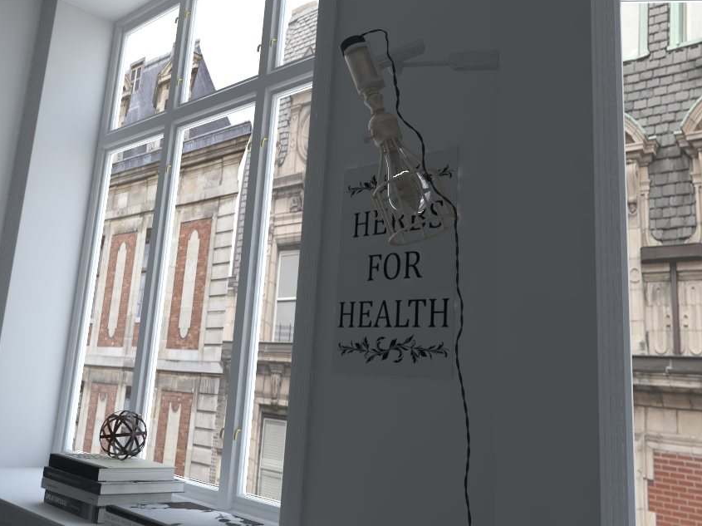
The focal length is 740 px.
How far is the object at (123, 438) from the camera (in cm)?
229.8
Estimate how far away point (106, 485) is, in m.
2.215
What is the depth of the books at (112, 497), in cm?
222.4
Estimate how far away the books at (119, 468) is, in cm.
224.5
